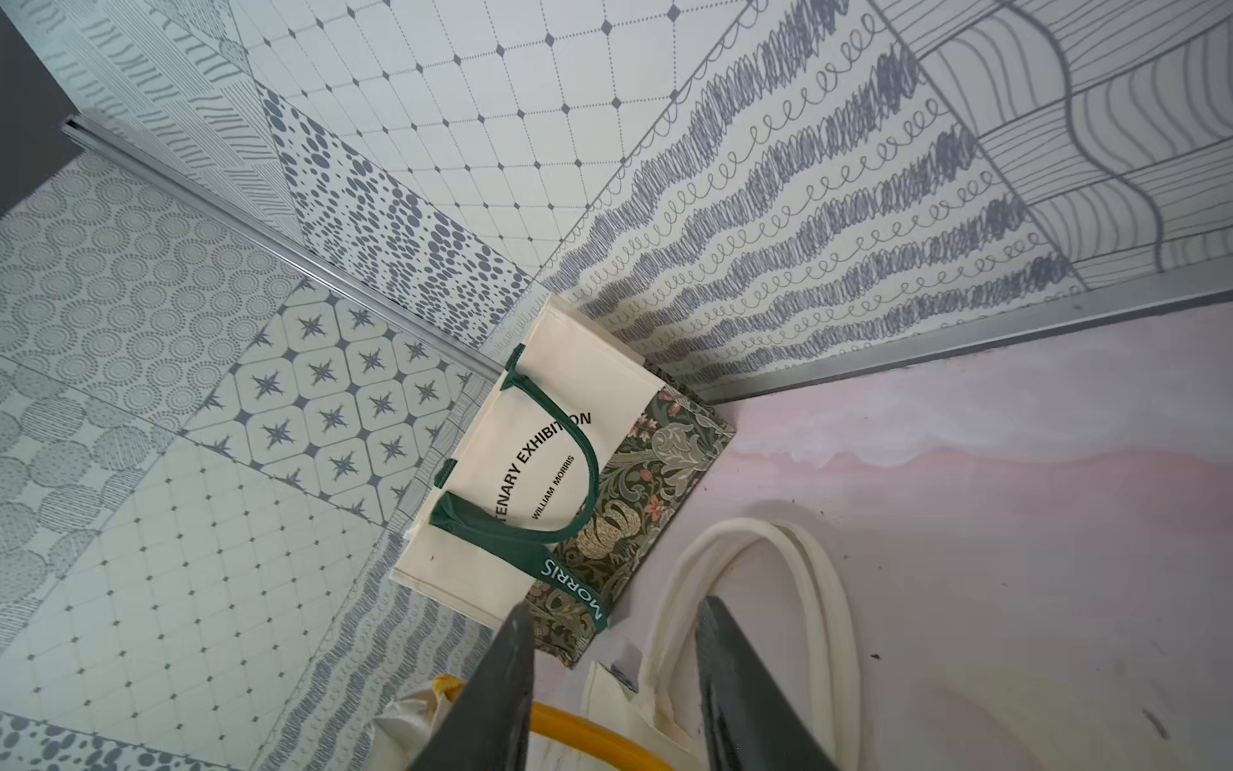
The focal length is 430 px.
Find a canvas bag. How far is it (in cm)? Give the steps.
Pixel: (588, 445)
Edges: (473, 618), (644, 361)
Span in the image = √((644 - 473)² + (618 - 361)²) = 309 px
Actual span ≈ 34.5 cm
Depth = focal length · actual span / span in the image = 430 · 34.5 / 309 = 48.0 cm
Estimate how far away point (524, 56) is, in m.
0.30
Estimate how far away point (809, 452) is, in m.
0.39
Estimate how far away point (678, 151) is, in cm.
31.4
